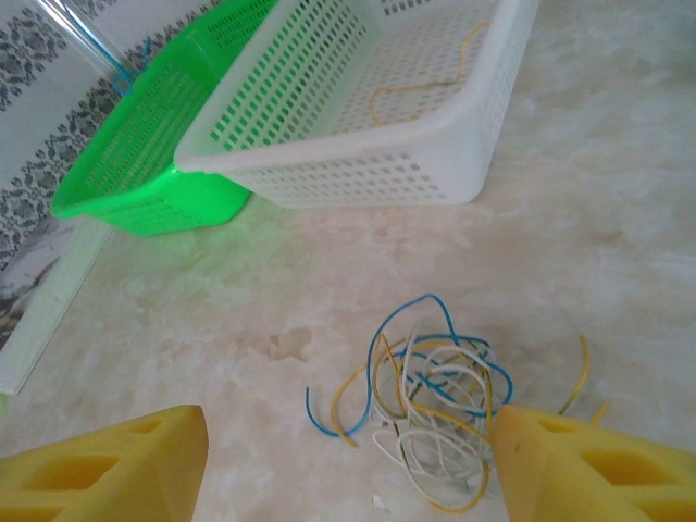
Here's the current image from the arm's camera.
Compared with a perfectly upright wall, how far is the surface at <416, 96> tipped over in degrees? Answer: 90 deg.
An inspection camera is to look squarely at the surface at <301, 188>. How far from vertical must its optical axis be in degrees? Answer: 74 deg.
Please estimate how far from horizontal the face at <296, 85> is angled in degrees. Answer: 75 deg.
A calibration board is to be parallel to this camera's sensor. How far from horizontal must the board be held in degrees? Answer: 47 deg.
